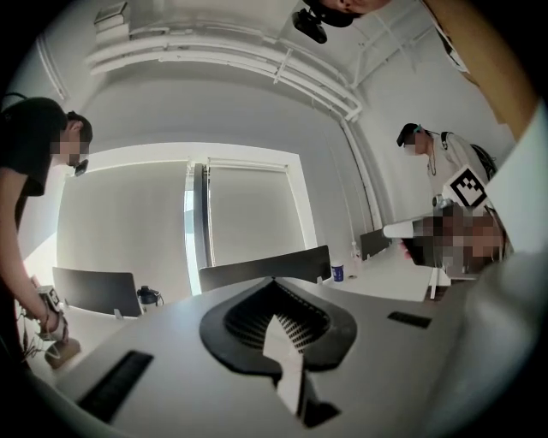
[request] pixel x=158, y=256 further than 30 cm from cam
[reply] Yes.
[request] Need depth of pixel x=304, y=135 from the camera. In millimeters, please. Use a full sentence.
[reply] In camera coordinates, pixel x=304, y=135 has a depth of 1190 mm.
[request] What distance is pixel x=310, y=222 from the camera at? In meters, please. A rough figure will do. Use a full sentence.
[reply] The range from the camera to pixel x=310, y=222 is 0.97 m.
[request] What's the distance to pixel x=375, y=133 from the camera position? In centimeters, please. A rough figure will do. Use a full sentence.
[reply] Pixel x=375, y=133 appears at a camera distance of 160 cm.
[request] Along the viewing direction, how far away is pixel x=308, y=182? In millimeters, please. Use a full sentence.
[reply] Pixel x=308, y=182 appears at a camera distance of 1014 mm.
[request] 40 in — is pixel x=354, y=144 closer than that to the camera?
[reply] No.
